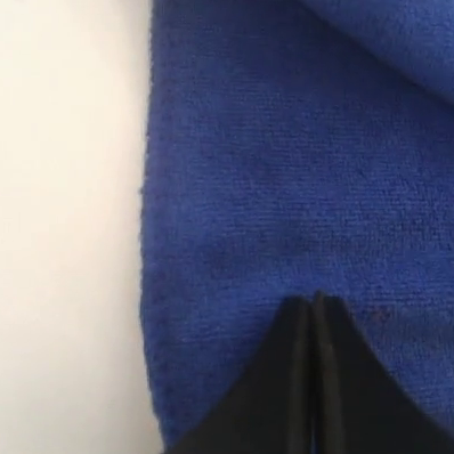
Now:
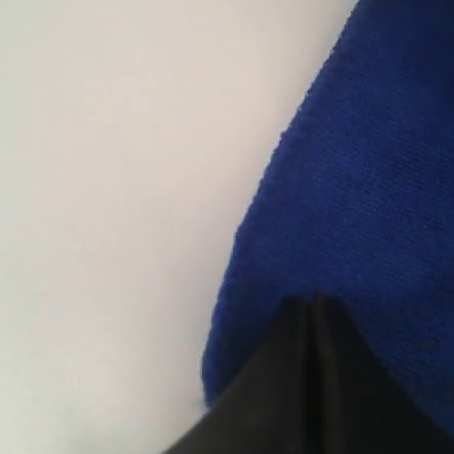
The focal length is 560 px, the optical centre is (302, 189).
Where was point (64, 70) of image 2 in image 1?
out of view
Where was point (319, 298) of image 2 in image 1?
on the gripper
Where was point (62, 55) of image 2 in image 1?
out of view
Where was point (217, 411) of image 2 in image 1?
on the gripper
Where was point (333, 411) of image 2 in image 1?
on the gripper
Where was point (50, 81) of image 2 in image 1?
out of view
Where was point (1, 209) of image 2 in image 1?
out of view
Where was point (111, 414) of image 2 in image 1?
out of view
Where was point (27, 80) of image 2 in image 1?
out of view
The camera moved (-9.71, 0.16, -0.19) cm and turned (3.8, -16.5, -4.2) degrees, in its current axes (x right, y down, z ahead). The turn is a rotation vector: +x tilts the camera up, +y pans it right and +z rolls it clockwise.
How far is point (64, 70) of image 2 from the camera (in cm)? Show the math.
In image 1: out of view, so can't triangulate
Depth ≈ 15.3 cm
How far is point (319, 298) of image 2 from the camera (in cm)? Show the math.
In image 1: it moves with the camera, so can't triangulate
Depth ≈ 11.6 cm
